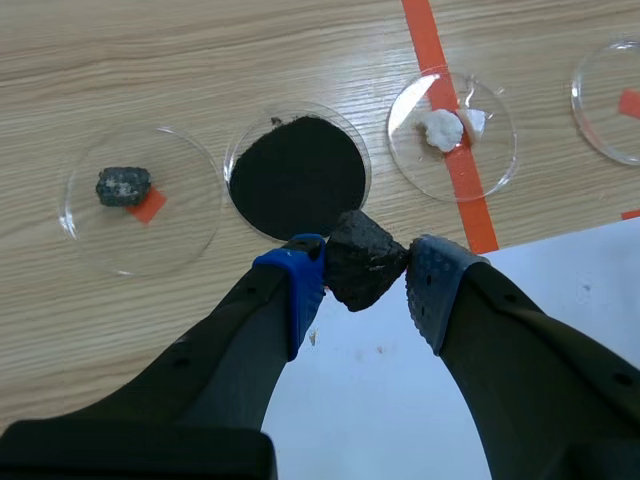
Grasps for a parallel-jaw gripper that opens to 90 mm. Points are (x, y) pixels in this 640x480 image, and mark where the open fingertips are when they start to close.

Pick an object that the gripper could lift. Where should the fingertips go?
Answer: [[99, 224], [159, 158]]

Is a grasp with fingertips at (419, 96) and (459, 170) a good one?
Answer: Yes

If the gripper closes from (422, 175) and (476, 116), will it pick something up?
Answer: No

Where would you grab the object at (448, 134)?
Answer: [[411, 106], [464, 160]]

